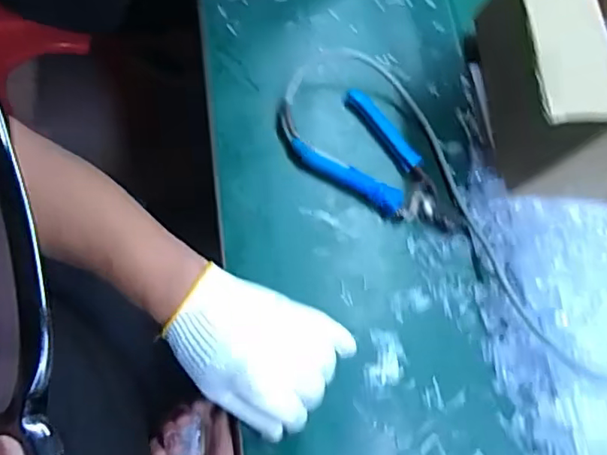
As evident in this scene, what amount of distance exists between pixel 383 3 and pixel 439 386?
42.4cm

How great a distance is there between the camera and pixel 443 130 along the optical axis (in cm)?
63.6

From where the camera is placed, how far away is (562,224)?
60.1 cm

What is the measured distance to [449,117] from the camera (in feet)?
2.100

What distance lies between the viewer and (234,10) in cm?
62.7

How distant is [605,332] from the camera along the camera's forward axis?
55.6 centimetres

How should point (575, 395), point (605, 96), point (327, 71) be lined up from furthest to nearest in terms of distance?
point (327, 71) → point (575, 395) → point (605, 96)

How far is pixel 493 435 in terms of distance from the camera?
0.555 meters

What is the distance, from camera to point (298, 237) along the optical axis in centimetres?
56.9

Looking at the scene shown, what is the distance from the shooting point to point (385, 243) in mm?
581

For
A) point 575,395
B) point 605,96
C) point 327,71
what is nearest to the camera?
point 605,96

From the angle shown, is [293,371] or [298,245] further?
[298,245]

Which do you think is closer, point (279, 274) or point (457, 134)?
point (279, 274)

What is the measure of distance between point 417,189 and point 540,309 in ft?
0.515

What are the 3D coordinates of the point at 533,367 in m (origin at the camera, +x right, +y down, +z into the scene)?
(0.207, 0.125, 0.558)

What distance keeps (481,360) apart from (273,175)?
10.42 inches

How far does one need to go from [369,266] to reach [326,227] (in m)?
0.056

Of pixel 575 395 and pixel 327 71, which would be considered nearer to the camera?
pixel 575 395

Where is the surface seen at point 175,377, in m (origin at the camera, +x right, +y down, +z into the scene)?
(-0.120, 0.138, 0.534)

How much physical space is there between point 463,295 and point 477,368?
0.068 m

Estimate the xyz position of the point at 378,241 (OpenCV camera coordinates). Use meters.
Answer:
(0.073, 0.013, 0.580)

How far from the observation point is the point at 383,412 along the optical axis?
1.782 feet

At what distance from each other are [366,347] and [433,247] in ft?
0.398
